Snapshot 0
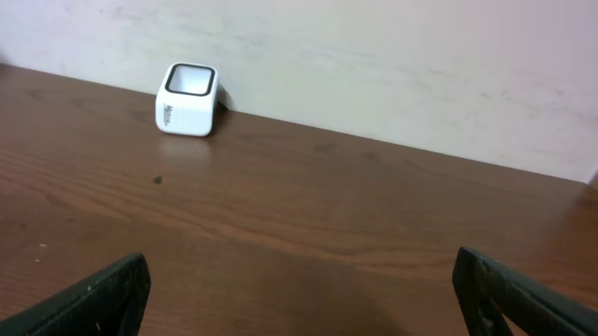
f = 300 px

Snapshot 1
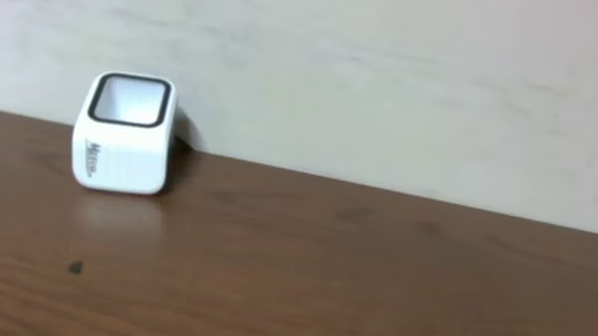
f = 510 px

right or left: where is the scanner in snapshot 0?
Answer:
left
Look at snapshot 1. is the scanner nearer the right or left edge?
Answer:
left
